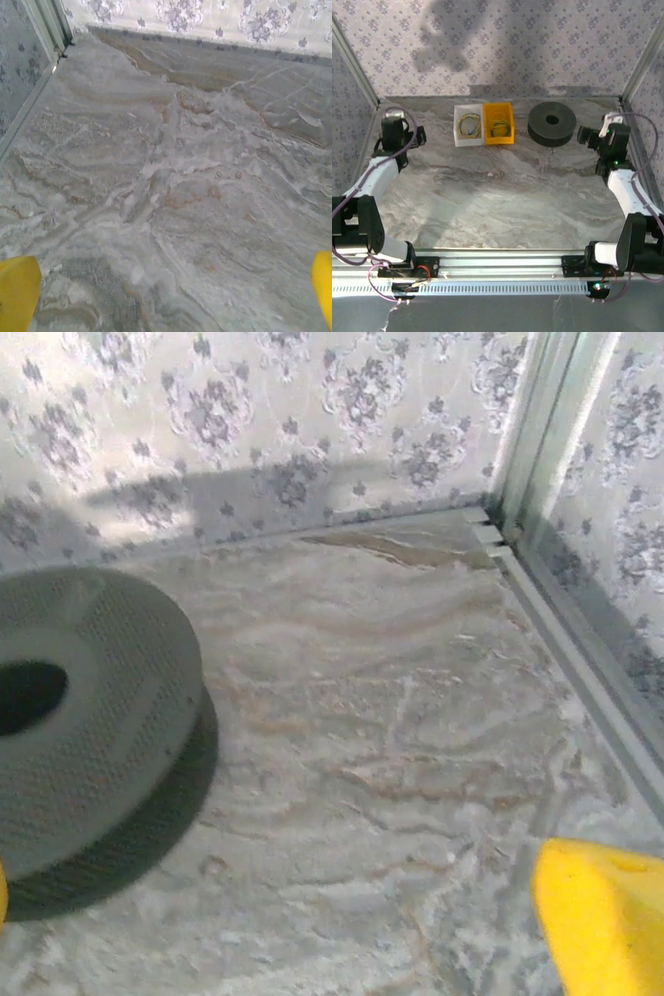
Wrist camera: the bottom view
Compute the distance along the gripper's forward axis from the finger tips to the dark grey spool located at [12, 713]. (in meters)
That'd be 0.195 meters.
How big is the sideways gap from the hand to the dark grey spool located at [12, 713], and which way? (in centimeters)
Something like 14.3 centimeters left.
